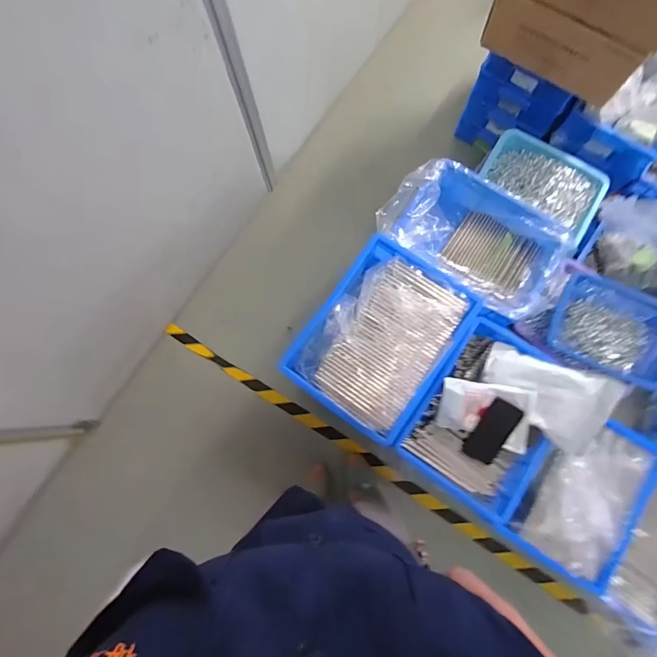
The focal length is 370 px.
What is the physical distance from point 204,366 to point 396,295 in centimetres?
81.3

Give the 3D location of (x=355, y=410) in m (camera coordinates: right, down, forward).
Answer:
(0.062, 0.186, 0.833)

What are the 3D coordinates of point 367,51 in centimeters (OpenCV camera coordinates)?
(15.6, -111.0, 147.5)

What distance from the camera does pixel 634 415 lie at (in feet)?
4.023

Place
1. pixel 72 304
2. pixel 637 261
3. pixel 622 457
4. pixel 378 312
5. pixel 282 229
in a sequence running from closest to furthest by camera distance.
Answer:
1. pixel 378 312
2. pixel 622 457
3. pixel 72 304
4. pixel 637 261
5. pixel 282 229

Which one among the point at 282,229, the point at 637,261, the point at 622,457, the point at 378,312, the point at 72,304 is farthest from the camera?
the point at 282,229

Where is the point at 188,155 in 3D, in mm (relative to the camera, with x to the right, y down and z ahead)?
(-413, -510, 1085)

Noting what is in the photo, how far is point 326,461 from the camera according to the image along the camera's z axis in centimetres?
129.8

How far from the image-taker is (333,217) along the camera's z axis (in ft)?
5.731

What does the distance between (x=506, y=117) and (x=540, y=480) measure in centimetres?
121.1

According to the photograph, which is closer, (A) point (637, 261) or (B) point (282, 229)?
(A) point (637, 261)

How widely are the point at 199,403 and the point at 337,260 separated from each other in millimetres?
904

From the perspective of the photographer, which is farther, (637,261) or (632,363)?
(637,261)

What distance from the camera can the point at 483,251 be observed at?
3.590 feet

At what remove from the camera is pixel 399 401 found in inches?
32.22

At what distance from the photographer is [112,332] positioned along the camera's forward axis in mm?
1237

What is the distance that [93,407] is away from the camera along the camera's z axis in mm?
1244

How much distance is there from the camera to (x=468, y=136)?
4.849 feet

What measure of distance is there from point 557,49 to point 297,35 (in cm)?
86.9

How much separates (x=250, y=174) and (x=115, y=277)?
22.90 inches

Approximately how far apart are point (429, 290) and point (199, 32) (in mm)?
787

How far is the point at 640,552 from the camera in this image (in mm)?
1055
